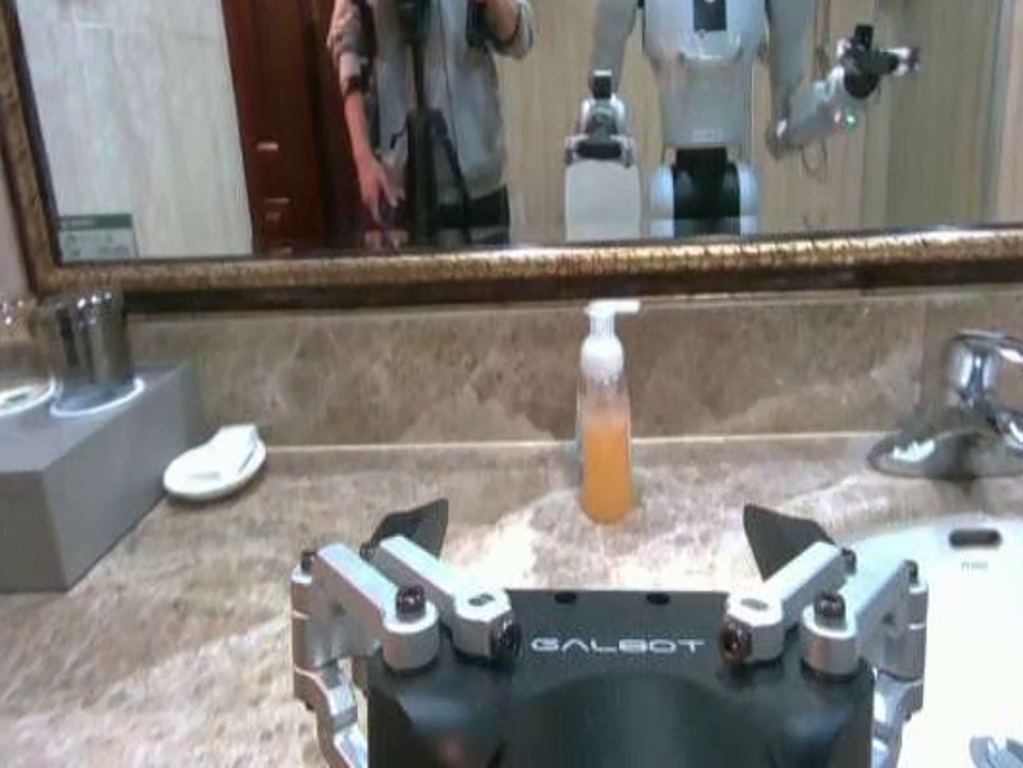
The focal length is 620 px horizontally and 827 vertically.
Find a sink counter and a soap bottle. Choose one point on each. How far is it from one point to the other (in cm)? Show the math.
Sink counter: at (174, 655), depth ≈ 48.3 cm
Soap bottle: at (606, 424), depth ≈ 58.5 cm
Gap in the image plane ≈ 36.6 cm
Depth gap = 58.5 - 48.3 = 10.2 cm
Distance = √(gap in the image plane² + depth gap²) = √(36.6² + 10.2²) = 38.0 cm
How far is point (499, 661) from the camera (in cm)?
12.2
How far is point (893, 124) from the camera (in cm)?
291.0
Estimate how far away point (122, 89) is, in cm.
98.4
